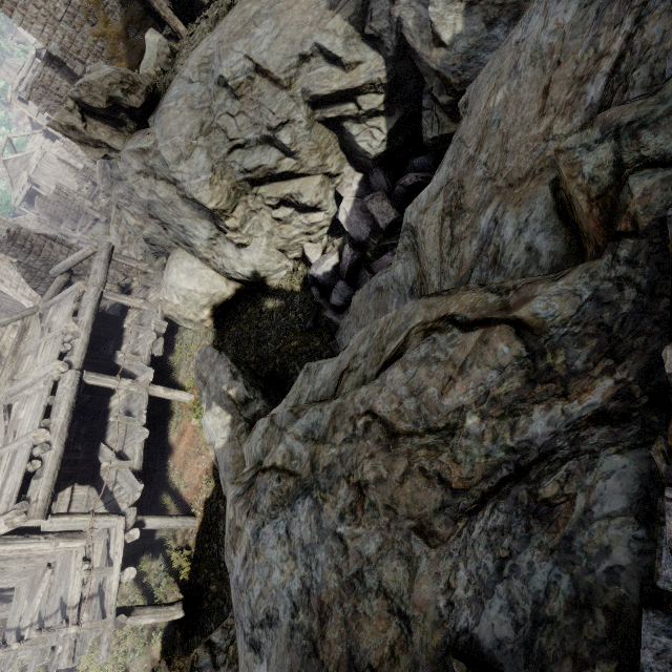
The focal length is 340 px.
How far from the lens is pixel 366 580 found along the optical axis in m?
1.81

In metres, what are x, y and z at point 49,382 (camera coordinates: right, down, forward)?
(-9.11, 1.49, 10.70)

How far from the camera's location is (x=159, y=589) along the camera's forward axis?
1161 cm

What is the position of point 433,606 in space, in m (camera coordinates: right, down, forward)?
(0.46, 1.27, 1.58)

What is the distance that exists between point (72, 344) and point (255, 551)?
13.1 m

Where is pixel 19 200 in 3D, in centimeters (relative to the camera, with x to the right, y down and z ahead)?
(-4493, -1930, 4769)

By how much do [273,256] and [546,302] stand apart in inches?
432

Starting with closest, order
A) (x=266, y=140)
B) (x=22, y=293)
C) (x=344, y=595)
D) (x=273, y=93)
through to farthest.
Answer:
1. (x=344, y=595)
2. (x=273, y=93)
3. (x=266, y=140)
4. (x=22, y=293)

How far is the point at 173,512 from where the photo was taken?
12.6 m

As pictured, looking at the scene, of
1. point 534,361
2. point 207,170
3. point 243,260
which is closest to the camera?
point 534,361

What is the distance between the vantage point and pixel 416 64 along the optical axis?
745cm

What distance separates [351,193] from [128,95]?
25.6 ft

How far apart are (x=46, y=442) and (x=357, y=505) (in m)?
11.9

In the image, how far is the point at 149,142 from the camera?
34.9 feet

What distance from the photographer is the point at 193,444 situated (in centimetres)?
1314

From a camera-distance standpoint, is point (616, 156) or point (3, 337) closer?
point (616, 156)

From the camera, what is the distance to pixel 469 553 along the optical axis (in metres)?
1.57

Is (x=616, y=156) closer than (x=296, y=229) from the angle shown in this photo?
Yes

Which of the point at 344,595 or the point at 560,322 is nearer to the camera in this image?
the point at 560,322

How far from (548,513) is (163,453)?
15.8 metres

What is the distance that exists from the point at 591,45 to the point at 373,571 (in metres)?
4.04

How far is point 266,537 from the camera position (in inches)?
92.8

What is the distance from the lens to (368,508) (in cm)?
191
